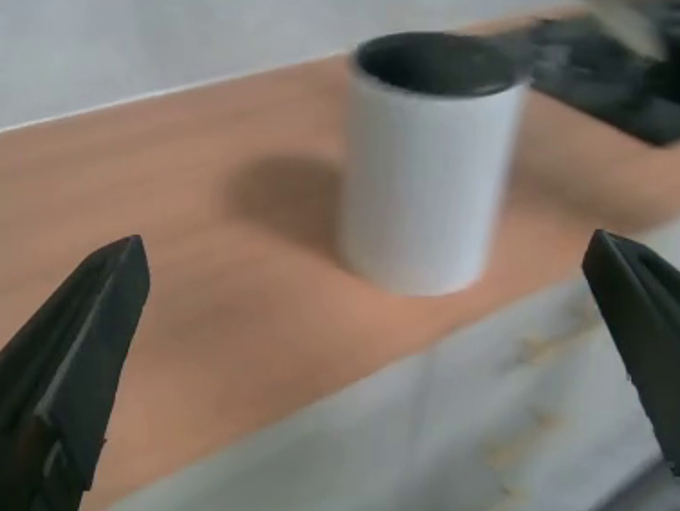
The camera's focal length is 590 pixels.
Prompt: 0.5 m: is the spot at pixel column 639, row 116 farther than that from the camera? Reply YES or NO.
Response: YES

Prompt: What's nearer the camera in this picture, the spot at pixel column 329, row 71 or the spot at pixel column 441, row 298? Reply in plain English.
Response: Between the spot at pixel column 441, row 298 and the spot at pixel column 329, row 71, the nearer to the camera turns out to be the spot at pixel column 441, row 298.

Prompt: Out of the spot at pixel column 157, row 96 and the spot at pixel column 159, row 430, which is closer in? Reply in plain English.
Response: Looking at the spot at pixel column 157, row 96 and the spot at pixel column 159, row 430, what sits nearer the lens is the spot at pixel column 159, row 430.

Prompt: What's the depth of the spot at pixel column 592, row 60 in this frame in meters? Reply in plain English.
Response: Measured from the camera, the spot at pixel column 592, row 60 is 1.047 m away.

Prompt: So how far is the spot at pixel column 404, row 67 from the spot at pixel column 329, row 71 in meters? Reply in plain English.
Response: The Euclidean distance from the spot at pixel column 404, row 67 to the spot at pixel column 329, row 71 measures 0.473 m.

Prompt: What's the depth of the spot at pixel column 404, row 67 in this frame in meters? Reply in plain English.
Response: The range from the camera to the spot at pixel column 404, row 67 is 0.512 m.

